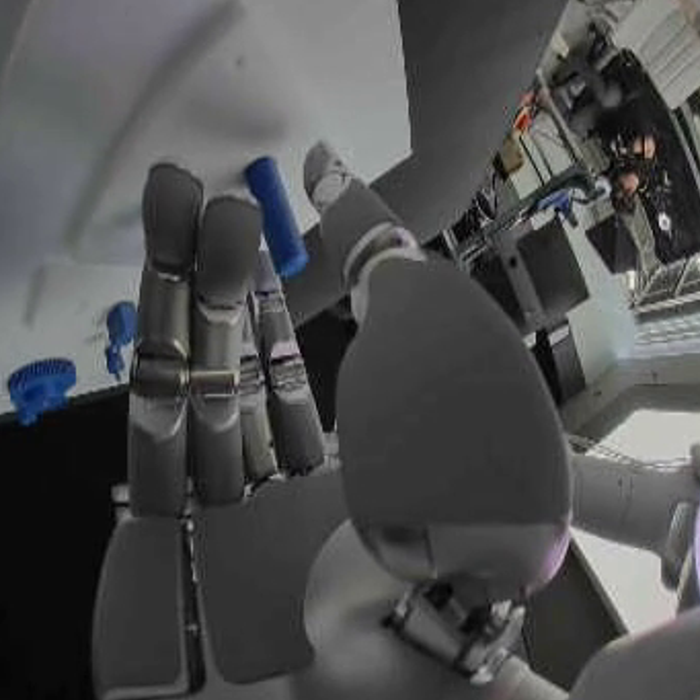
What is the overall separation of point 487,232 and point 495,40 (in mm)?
967

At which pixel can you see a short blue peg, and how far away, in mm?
(271, 212), 106 mm

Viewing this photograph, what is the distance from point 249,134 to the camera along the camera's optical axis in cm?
9.5

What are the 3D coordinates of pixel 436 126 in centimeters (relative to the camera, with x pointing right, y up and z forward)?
(6.7, 13.1, 17.1)

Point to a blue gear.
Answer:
[42, 386]

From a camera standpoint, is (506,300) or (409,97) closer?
(409,97)

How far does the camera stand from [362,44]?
0.081 metres

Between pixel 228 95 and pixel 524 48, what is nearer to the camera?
pixel 228 95

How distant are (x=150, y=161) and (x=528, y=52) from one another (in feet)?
0.784

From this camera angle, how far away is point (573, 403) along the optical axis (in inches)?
103.35

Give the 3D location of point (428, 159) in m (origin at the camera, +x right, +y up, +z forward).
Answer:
(0.072, 0.134, 0.215)

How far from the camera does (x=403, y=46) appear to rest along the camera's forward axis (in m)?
0.095

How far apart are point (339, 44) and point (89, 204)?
0.365ft

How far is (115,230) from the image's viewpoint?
91mm

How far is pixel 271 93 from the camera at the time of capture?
83 mm

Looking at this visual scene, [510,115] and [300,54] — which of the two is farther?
[510,115]

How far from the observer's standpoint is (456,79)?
13.0 cm

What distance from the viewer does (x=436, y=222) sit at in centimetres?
44.8
